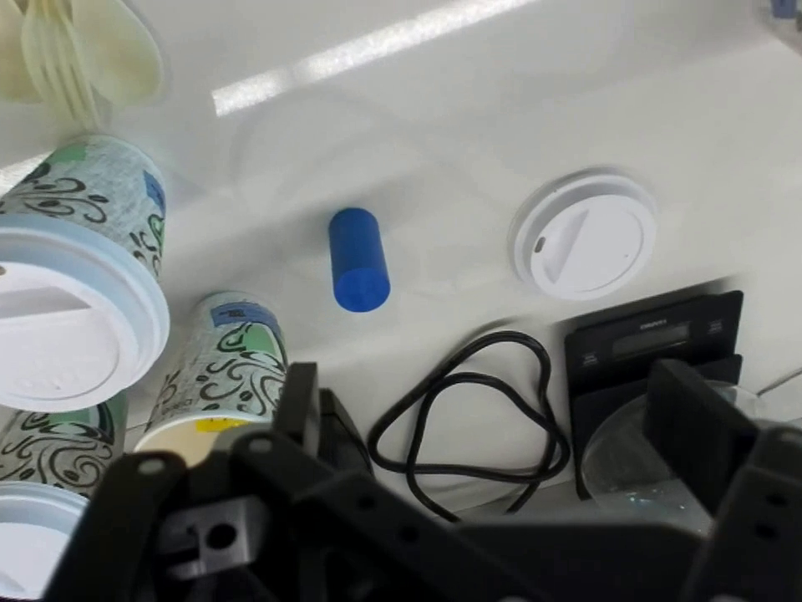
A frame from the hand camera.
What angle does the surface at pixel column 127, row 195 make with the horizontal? approximately 84°
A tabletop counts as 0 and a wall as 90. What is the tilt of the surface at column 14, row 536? approximately 2°
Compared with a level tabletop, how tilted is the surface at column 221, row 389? approximately 82°
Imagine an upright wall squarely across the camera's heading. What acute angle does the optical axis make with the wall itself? approximately 39°
